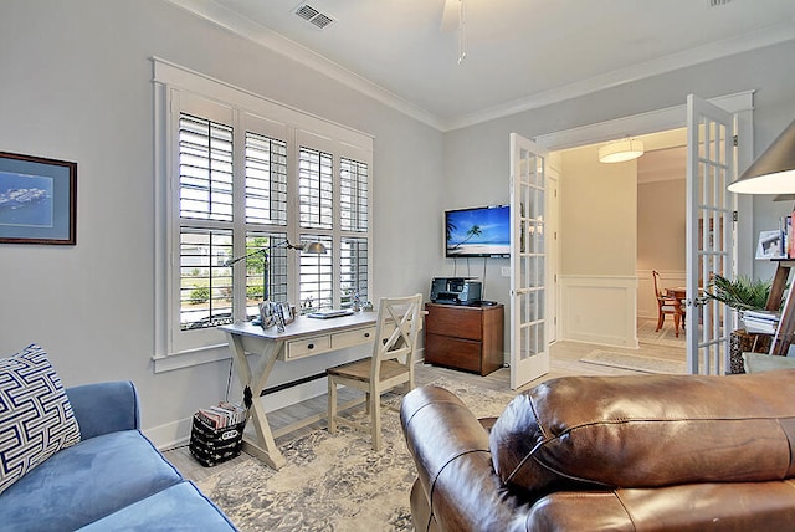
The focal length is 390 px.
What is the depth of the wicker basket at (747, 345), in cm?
241.2
